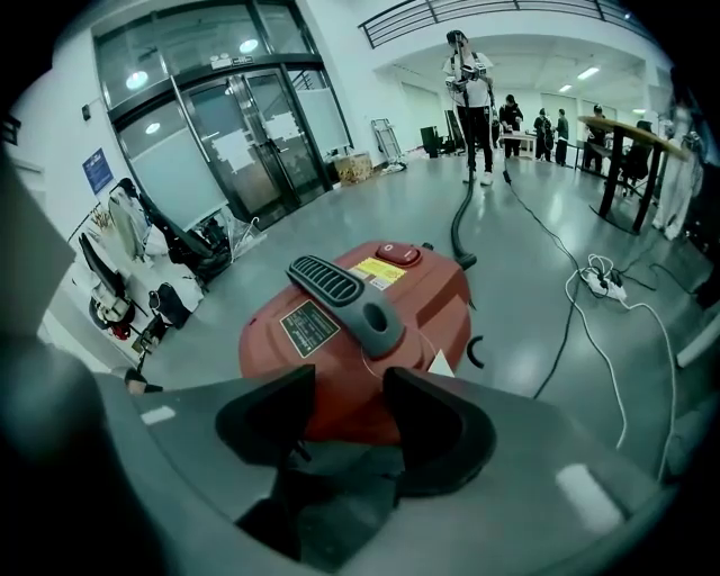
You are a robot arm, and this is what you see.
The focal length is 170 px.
- Is the spot at pixel 236,330 farther from the camera than the spot at pixel 227,352, or is it the other way around?
= spot at pixel 236,330
- Camera distance of the dark hose at 455,235? In cm, please. Just the number.
= 83.6
- For this image, determine the depth of the spot at pixel 489,332. In cm, please. Just the number.
= 47.5
